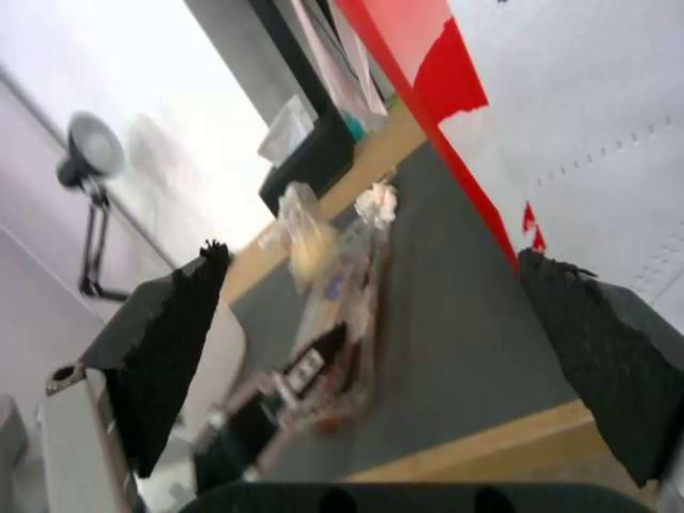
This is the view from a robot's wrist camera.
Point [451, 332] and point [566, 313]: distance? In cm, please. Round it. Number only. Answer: 20
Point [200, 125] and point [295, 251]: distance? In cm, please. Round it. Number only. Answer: 58
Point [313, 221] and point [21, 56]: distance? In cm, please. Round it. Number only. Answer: 98
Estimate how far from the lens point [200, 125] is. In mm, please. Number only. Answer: 927
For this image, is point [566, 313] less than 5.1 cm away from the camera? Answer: no
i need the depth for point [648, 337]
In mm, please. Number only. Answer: 74
